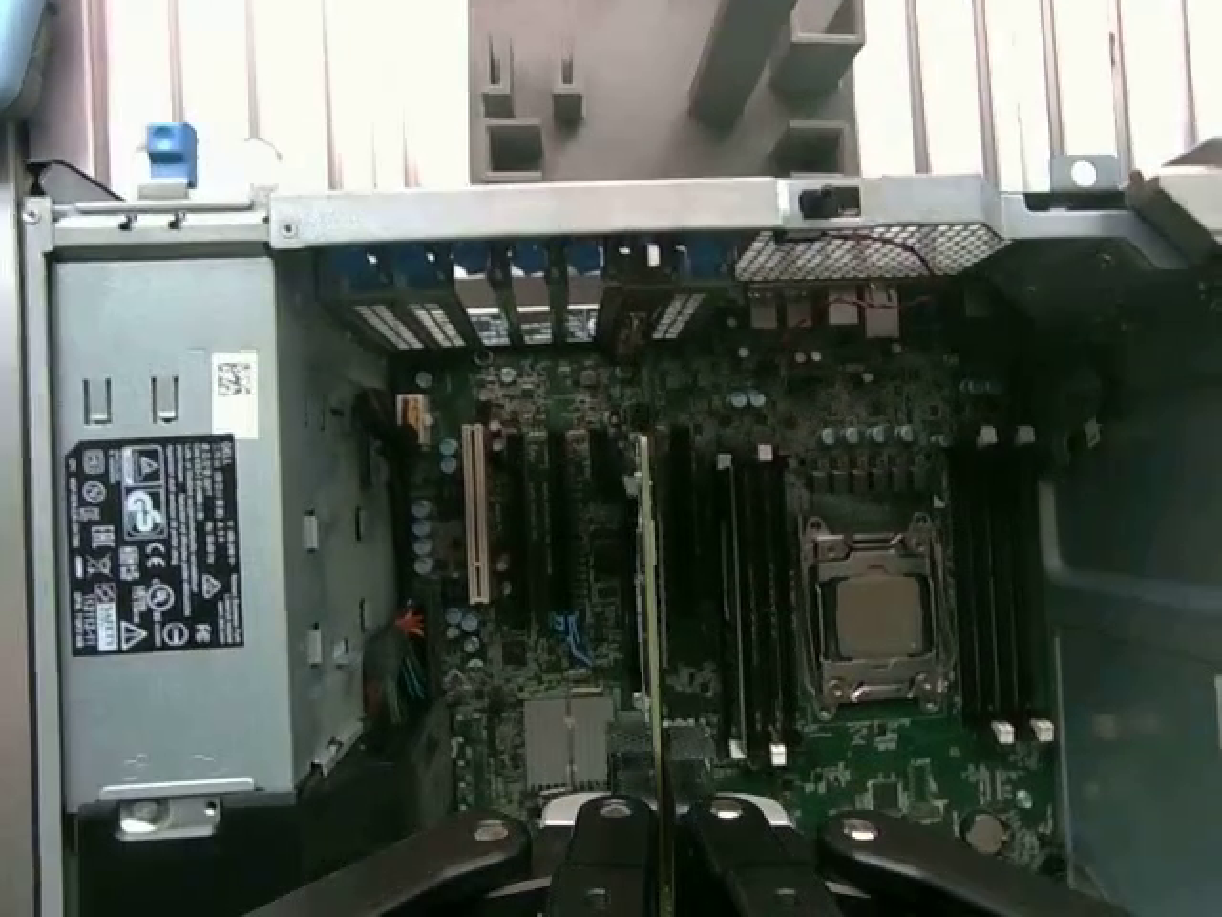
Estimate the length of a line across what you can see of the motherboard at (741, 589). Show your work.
Actual size ~ 31.2 cm
Edges: (412, 598), (1027, 583)
Size in pixels = sqrt((1027 - 412)**2 + (598 - 583)**2) = 615 px
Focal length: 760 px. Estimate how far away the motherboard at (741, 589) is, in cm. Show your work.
Depth = focal length * actual size / size in pixels = 760 * 31.2 / 615 = 38.6 cm
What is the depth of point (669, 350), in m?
0.386
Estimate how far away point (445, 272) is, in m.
0.269
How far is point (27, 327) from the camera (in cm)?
22.3
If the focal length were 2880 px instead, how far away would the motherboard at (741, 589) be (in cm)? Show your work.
Depth = focal length * actual size / size in pixels = 2880 * 31.2 / 615 = 146.1 cm
